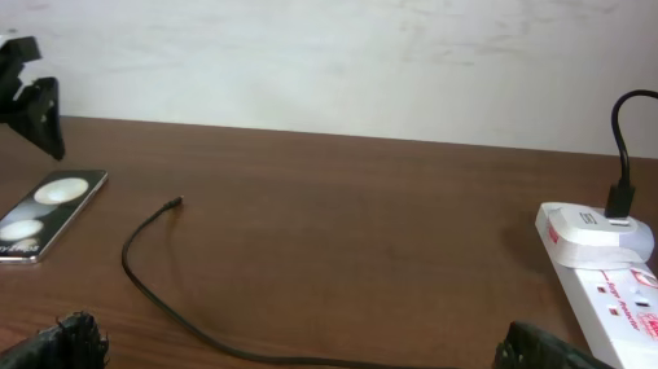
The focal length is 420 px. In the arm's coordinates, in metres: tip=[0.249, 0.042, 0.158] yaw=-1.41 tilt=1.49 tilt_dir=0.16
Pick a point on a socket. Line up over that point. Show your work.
Socket: at (619, 277)
Going straight down, the gripper lands: below the picture
Offset right in the picture ≈ 0.238 m
Offset up in the picture ≈ 0.179 m
Picture right, in the arm's axes = (cos(yaw), sin(yaw)) = (cos(-1.41), sin(-1.41)) = (0.160, -0.987)
Picture up, in the arm's axes = (-sin(yaw), cos(yaw)) = (0.987, 0.160)
Move = offset right × picture right + offset up × picture up = 0.238 × (0.160, -0.987) + 0.179 × (0.987, 0.160) = (0.215, -0.206) m
Target = tip + move = (0.249, 0.042) + (0.215, -0.206) = (0.464, -0.164) m
Length of the move = √(0.215² + (-0.206)²) = 0.298 m
Lined up to begin with (within 0.02 m)? 0.298 ≥ 0.02, so no
